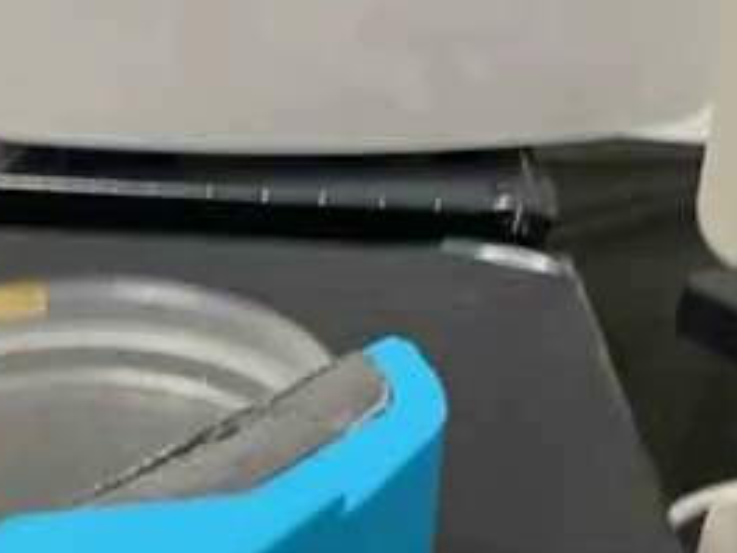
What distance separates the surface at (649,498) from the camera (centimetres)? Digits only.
21.8
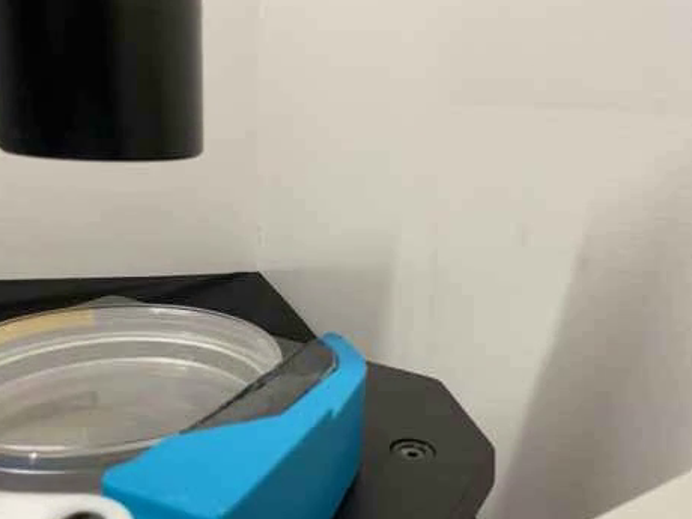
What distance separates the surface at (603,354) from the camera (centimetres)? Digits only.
32.9
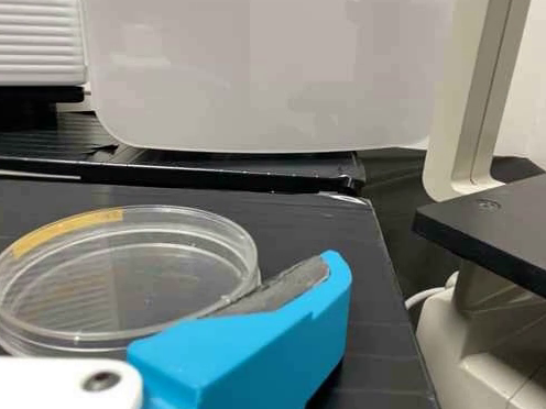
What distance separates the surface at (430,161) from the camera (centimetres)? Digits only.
31.4
